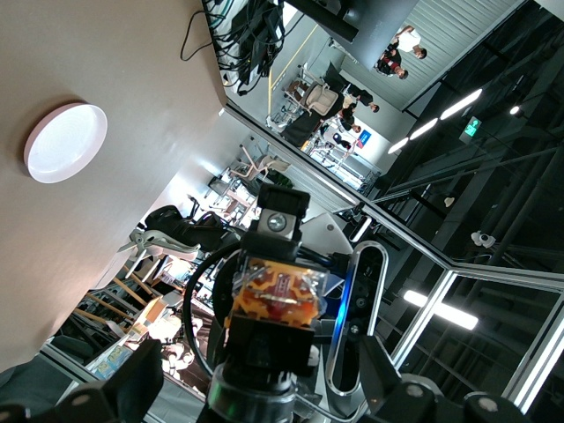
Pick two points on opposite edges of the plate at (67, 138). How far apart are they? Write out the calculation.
Real size ~ 18.3 cm
Edges: (31, 175), (98, 107)
Apparent size = sqrt((98 - 31)**2 + (175 - 107)**2) = 95 px
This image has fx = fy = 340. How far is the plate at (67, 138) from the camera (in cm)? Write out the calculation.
Depth = focal length * real size / apparent size = 340 * 18.3 / 95 = 65.5 cm
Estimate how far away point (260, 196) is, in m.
0.204
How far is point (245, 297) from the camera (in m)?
0.153
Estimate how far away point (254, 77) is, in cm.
134.1
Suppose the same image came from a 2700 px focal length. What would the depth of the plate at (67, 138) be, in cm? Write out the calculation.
Depth = focal length * real size / apparent size = 2700 * 18.3 / 95 = 520.1 cm
